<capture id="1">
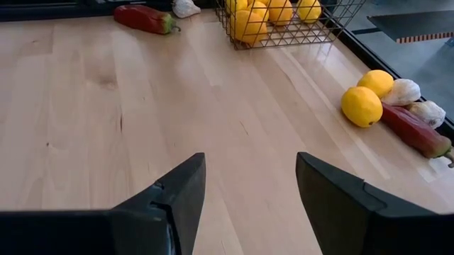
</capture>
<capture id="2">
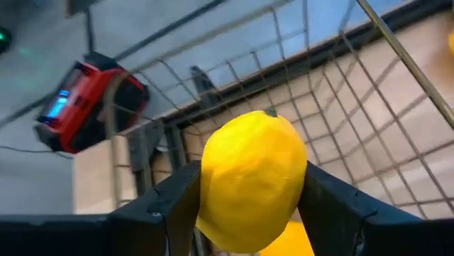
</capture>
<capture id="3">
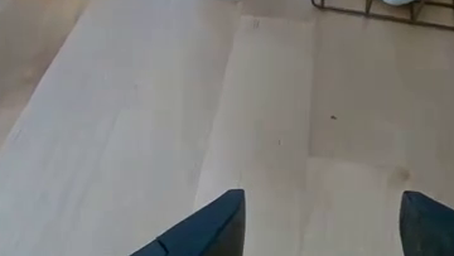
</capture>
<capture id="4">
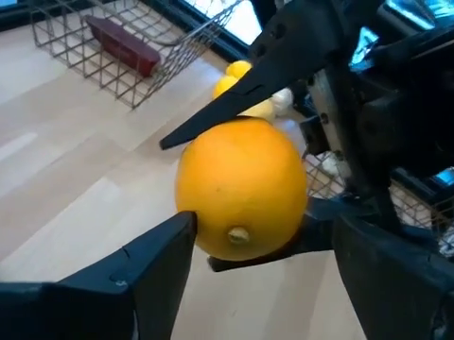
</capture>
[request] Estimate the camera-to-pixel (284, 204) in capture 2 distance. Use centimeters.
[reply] About 8.8 centimetres
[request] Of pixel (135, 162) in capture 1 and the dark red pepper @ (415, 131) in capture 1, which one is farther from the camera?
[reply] The dark red pepper @ (415, 131) in capture 1
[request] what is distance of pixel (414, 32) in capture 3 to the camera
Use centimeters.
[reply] About 23.7 centimetres
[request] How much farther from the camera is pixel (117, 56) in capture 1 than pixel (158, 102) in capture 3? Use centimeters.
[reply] 18.6 centimetres
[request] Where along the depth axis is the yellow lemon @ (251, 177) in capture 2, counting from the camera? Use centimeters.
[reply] About 8.4 centimetres
